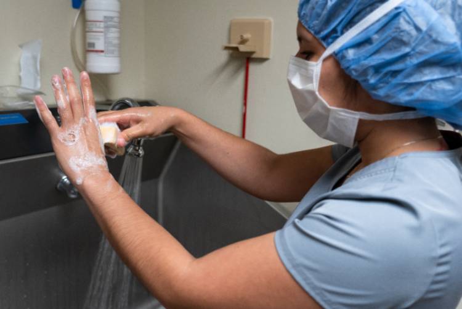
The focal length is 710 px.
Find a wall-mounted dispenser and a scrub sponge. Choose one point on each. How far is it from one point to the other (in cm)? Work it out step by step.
Wall-mounted dispenser: pixel (251, 37), depth ≈ 167.2 cm
Scrub sponge: pixel (111, 137), depth ≈ 126.3 cm
Difference across the image ≈ 35.7 cm
Depth difference = 167.2 − 126.3 = 40.9 cm
Total distance = √(difference across the image² + depth difference²) = √(35.7² + 40.9²) = 54.3 cm
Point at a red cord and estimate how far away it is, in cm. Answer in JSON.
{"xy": [246, 97], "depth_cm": 172.9}
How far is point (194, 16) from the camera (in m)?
1.808
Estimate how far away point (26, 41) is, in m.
1.627
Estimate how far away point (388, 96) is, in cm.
108.3
